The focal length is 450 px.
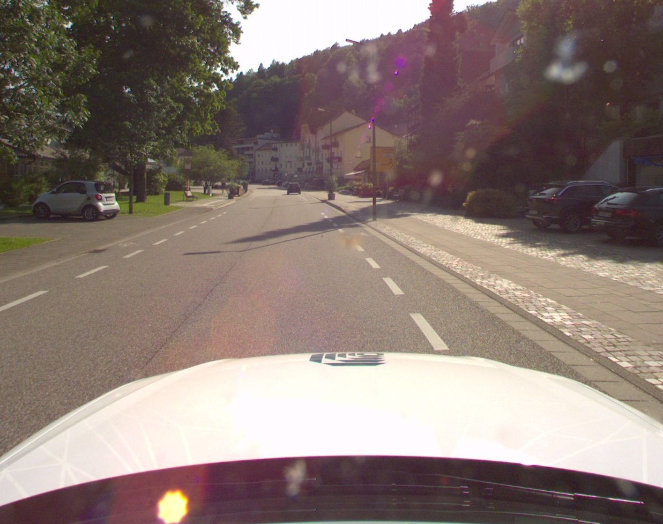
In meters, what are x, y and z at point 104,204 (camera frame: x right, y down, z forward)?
(-8.90, -2.29, 17.92)

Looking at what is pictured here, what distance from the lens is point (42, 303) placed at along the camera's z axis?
637cm

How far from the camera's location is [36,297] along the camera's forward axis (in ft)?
21.8

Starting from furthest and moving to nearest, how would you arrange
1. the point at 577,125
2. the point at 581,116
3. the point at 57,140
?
the point at 577,125 > the point at 581,116 > the point at 57,140

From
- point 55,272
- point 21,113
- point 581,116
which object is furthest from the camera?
point 581,116

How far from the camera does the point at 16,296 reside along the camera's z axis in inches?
265

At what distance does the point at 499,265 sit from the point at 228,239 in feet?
24.7

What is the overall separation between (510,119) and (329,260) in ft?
62.3

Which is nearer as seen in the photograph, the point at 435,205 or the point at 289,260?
the point at 289,260

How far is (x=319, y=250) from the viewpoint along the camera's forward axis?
34.3 feet

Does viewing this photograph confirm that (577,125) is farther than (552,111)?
Yes

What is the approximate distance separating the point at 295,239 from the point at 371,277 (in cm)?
552

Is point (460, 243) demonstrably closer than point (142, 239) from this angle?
Yes

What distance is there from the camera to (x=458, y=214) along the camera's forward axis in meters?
19.9

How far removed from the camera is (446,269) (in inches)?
315

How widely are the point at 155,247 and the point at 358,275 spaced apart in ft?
20.8

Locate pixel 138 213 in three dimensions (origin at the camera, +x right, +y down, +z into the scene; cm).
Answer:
(-954, -242, 2269)

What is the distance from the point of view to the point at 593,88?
20760 millimetres

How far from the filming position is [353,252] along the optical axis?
1010cm

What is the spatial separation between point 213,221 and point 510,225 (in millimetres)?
11558

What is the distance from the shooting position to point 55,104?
1032 cm

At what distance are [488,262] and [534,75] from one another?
19382 mm

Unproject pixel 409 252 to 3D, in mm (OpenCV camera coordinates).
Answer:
(1719, -234, 10067)
